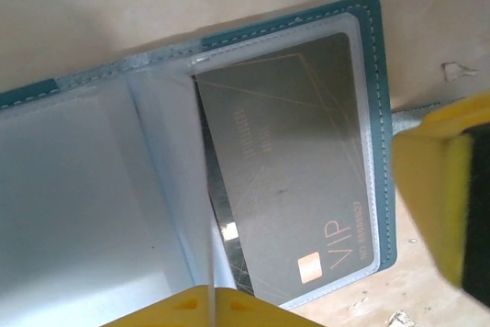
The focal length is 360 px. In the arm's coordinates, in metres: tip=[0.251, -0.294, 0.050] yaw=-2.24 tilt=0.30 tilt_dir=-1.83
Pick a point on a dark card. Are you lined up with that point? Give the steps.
Dark card: pixel (292, 170)
Going straight down, the gripper lands at: (187, 242)
Offset right in the image ≈ 0.038 m
Offset up in the image ≈ 0.023 m
Image right, in the arm's axes = (cos(yaw), sin(yaw)) = (cos(-2.24), sin(-2.24)) = (-0.620, -0.784)
Image up, in the arm's axes = (-sin(yaw), cos(yaw)) = (0.784, -0.620)
Move = offset right × image right + offset up × image up = 0.038 × (-0.620, -0.784) + 0.023 × (0.784, -0.620) = (-0.006, -0.044) m
Goal = tip + move = (0.251, -0.294) + (-0.006, -0.044) = (0.245, -0.338) m
Distance to move = √((-0.006)² + (-0.044)²) = 0.044 m
Lined up (within 0.02 m)? 0.044 ≥ 0.02, so no
